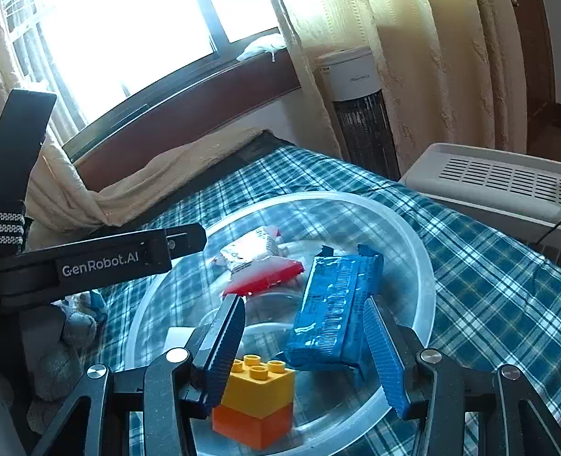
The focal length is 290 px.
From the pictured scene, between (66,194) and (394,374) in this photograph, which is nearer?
(394,374)

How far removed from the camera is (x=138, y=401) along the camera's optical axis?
65 mm

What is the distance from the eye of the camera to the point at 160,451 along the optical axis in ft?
0.140

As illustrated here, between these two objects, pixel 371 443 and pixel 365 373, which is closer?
pixel 371 443

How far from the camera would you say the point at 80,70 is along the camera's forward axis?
53.8 cm

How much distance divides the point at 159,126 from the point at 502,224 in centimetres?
67.3

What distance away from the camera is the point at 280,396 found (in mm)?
126

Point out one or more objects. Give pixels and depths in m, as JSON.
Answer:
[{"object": "white heater", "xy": [533, 199], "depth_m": 0.316}, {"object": "blue packet", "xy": [334, 310], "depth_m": 0.161}, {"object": "yellow-on-orange toy brick", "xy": [255, 398], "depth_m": 0.116}]

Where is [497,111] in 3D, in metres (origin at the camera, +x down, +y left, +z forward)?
(-0.437, -0.797, 0.767)

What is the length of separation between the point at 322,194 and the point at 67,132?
0.746 m

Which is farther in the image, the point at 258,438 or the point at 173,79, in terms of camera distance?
the point at 173,79

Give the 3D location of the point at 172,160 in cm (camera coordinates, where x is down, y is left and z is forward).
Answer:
(-13.6, 22.2, 54.5)

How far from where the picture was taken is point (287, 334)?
0.615ft

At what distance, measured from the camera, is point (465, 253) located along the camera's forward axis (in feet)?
0.561

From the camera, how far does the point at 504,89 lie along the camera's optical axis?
713 millimetres

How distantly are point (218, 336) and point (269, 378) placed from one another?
5.2 cm

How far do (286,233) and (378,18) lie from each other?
65.6 centimetres

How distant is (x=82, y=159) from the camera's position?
19.88 inches
